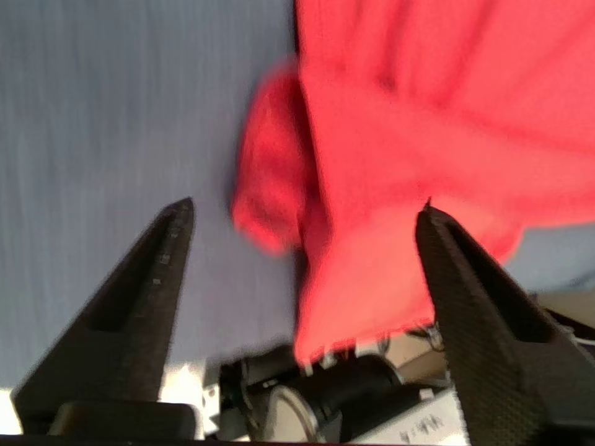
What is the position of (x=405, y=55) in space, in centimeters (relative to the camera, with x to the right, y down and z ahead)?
(5.6, -8.7, 21.4)

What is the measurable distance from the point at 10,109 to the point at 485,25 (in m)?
0.236

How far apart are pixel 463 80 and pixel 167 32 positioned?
0.181 metres

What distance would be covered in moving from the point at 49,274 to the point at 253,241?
0.305 ft

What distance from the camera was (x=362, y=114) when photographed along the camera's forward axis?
20.7 centimetres

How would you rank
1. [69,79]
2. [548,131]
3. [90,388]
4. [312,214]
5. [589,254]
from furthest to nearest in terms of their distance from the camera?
[589,254] → [548,131] → [312,214] → [69,79] → [90,388]

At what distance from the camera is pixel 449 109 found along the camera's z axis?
24.8cm

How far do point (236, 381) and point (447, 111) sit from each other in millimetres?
641

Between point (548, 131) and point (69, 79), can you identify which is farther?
point (548, 131)

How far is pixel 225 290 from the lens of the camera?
0.206 meters

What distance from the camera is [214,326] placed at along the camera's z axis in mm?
215

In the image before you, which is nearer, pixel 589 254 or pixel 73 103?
pixel 73 103

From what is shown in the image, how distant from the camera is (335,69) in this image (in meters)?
0.189

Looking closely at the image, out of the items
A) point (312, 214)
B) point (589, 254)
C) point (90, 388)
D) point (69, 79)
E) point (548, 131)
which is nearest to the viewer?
point (90, 388)

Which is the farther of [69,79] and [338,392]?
[338,392]

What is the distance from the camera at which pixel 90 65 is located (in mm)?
140

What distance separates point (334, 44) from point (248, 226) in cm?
9.1

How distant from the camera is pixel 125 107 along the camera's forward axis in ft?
0.492

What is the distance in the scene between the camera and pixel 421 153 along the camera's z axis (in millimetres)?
246

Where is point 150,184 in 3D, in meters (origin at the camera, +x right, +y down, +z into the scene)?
(-0.061, -0.016, 0.163)

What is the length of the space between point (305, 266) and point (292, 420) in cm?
38.5

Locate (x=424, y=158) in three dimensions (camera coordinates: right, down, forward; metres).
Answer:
(0.076, -0.039, 0.250)

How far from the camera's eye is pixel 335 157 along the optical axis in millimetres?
200
